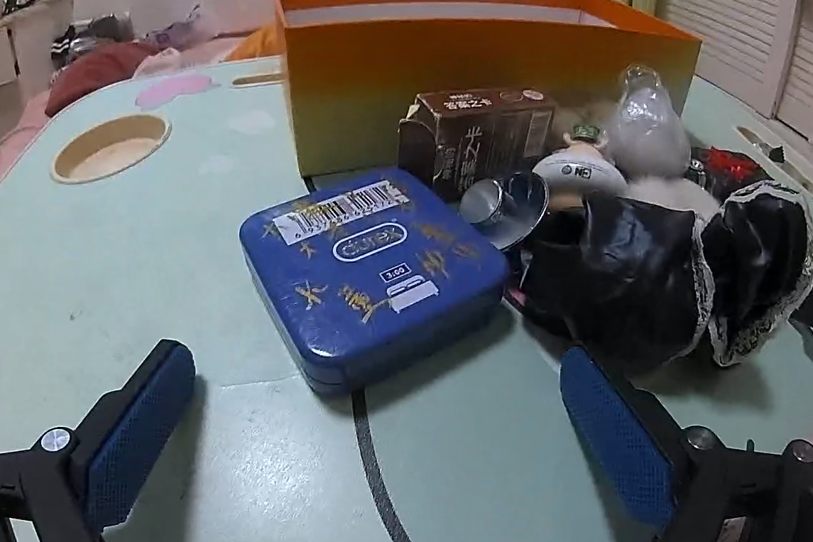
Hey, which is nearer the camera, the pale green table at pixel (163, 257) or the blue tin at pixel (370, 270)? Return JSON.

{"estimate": "blue tin"}

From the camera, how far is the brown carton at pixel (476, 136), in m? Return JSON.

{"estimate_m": 0.154}

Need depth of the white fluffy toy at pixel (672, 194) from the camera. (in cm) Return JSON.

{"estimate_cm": 13.4}

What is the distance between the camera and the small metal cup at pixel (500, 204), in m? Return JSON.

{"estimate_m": 0.135}

